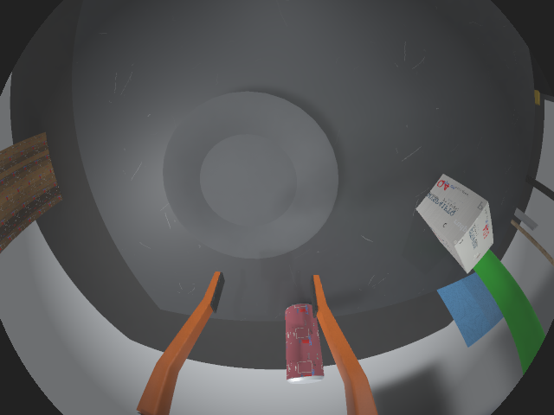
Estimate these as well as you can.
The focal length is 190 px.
What distance separates the plate seen at (250,175) from the box seen at (459,220)?
[A] 47.9 cm
[B] 100.1 cm
[C] 22.9 cm
=> [C] 22.9 cm
How much distance lies between the can seen at (302,345) and the point at (175,220), point to point?
[A] 166.8 cm
[B] 46.1 cm
[C] 87.7 cm
[D] 24.2 cm
=> [D] 24.2 cm
Is the plate seen at (250,175) set back farther from the camera than the can seen at (302,345)?
[A] Yes
[B] No
=> [B] No
Find out if the point at (415,243) is farther than 9.1 cm from the camera
[A] Yes
[B] No
=> [A] Yes
Is the point at (166,225) further back in the scene than the box seen at (459,220)?
[A] No
[B] Yes
=> [B] Yes
How far does the camera sit from the point at (366,54)?
[A] 6.0 cm
[B] 11.8 cm
[C] 3.0 cm
[D] 1.5 cm
=> [B] 11.8 cm
Is the point at (175,220) in front of the point at (202,35), as seen from the camera?
[A] Yes
[B] No
=> [B] No
What distance is the point at (73,188) from the camera at?
[A] 98.8 cm
[B] 209.8 cm
=> [A] 98.8 cm
